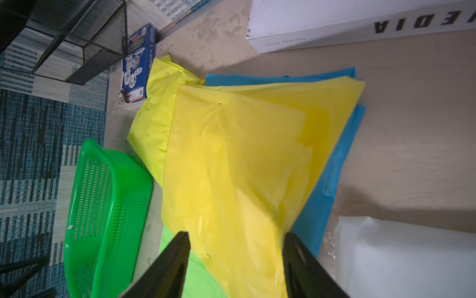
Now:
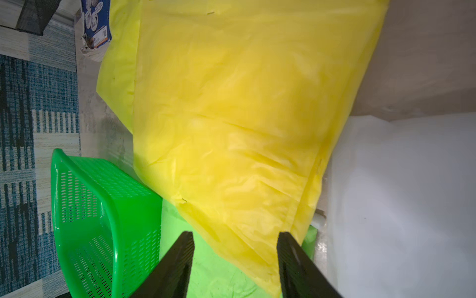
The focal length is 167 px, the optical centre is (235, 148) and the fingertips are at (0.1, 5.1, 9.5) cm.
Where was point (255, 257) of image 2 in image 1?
out of view
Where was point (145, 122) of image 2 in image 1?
[176, 180]
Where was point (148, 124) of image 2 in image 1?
[178, 183]
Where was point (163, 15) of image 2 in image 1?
[190, 98]
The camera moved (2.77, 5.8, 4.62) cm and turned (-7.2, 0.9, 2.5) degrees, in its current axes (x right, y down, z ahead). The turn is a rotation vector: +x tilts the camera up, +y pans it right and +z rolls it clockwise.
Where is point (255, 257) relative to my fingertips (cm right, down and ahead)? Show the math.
Match in image 1: out of view, so can't triangulate
Estimated depth ~ 15.1 cm
Right of the camera ~ 1.8 cm
Down from the camera ~ 9.2 cm
From the fingertips = (right, down, depth) - fingertips = (1.8, 9.2, 15.1) - (0.1, 5.1, 9.5) = (1.7, 4.1, 5.6) cm
Between the fingers? no
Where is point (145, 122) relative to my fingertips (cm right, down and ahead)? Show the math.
Match in image 1: (176, 180)
Lens distortion: small, but non-square pixels can throw off triangulation
Estimated depth ~ 25.4 cm
Right of the camera ~ -13.6 cm
Down from the camera ~ -3.7 cm
From the fingertips = (right, down, depth) - fingertips = (-13.6, -3.7, 25.4) - (0.1, 5.1, 9.5) = (-13.7, -8.8, 15.9) cm
Between the fingers? no
